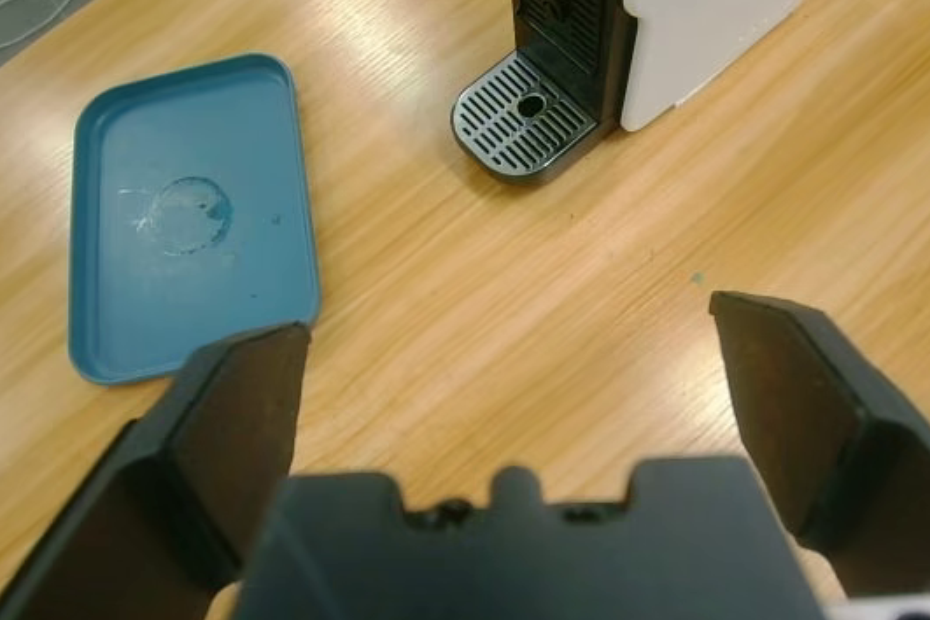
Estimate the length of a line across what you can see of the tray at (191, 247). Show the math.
Actual size ~ 17.0 cm
Edges: (72, 232), (306, 203)
Size in pixels = sqrt((306 - 72)**2 + (232 - 203)**2) = 236 px
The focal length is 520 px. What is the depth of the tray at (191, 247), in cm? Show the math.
Depth = focal length * actual size / size in pixels = 520 * 17.0 / 236 = 37.5 cm
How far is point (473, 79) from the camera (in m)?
0.388
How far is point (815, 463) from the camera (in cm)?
8.2
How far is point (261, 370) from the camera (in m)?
0.098
